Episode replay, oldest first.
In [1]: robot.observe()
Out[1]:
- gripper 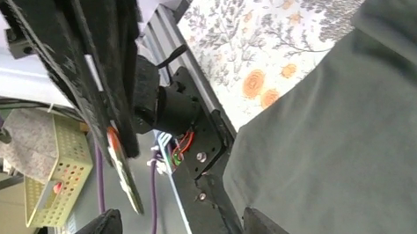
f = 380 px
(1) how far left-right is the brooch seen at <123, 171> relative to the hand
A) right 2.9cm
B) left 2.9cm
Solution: B) left 2.9cm
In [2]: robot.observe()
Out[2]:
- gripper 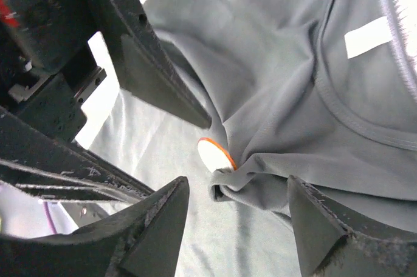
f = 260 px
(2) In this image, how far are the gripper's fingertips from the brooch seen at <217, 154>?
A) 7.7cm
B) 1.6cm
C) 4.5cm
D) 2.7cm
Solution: C) 4.5cm
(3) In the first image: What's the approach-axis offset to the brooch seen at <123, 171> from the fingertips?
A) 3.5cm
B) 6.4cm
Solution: A) 3.5cm
